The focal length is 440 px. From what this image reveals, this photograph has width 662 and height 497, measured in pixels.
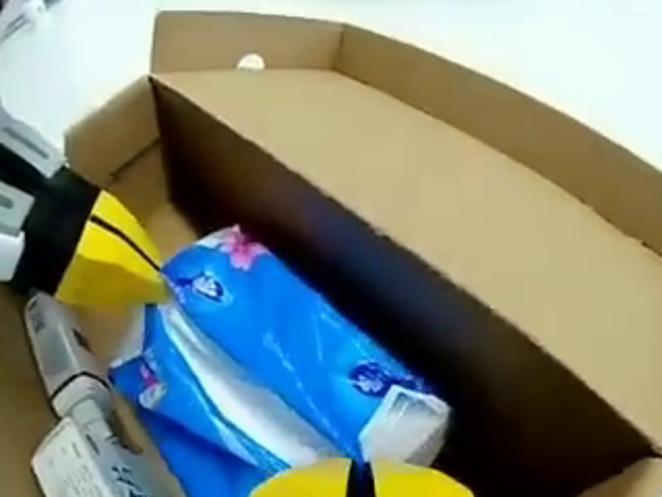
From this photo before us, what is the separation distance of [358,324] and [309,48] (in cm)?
22.5

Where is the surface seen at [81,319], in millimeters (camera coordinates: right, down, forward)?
(-150, 41, 227)

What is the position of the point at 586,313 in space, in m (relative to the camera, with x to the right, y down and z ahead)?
(0.077, 0.019, 0.115)

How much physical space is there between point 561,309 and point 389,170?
0.09 meters

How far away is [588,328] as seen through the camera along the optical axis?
109 millimetres

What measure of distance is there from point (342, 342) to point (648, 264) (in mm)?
150

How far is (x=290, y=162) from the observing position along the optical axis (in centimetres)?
15.5

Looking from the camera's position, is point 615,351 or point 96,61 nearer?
point 615,351

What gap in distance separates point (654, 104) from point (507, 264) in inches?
11.72

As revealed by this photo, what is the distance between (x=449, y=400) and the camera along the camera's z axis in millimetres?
142

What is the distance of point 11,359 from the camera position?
0.17m

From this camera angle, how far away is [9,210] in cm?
11.9

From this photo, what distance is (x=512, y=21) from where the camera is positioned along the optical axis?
1.288 ft

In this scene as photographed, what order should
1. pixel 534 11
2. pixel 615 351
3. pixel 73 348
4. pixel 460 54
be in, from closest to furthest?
pixel 615 351
pixel 73 348
pixel 460 54
pixel 534 11

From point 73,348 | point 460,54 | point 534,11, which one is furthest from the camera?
point 534,11

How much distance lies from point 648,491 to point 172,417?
153 mm

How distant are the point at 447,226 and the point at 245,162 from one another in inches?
3.57

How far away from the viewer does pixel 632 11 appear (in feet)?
1.33

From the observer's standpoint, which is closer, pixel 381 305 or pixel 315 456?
pixel 315 456

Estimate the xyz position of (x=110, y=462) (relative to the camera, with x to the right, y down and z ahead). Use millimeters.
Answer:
(-83, 78, 132)

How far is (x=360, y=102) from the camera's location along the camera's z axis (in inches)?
10.13

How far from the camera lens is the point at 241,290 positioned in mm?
169

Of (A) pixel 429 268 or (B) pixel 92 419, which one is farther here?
(B) pixel 92 419
